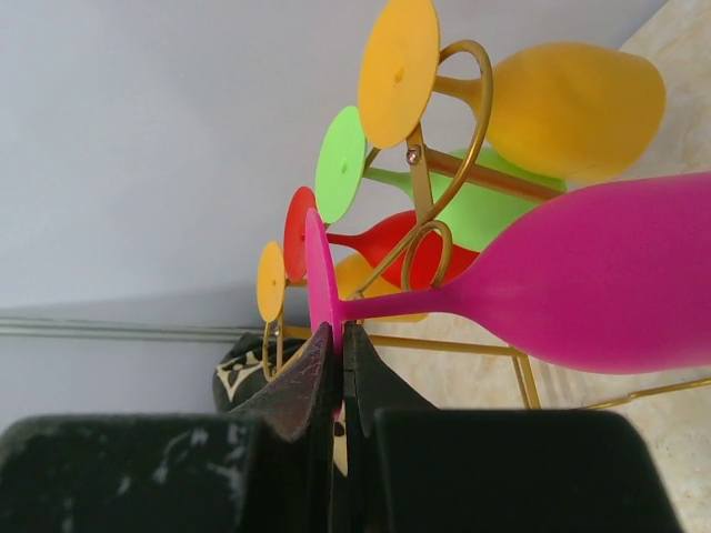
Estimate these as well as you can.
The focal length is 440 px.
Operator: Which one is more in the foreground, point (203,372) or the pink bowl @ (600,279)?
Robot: pink bowl @ (600,279)
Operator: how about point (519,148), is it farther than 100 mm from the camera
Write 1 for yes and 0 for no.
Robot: 1
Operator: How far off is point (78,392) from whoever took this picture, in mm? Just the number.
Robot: 914
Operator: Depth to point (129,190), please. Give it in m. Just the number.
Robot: 0.622
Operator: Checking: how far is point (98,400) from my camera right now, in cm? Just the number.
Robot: 92.3
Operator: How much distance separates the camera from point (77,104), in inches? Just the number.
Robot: 19.2
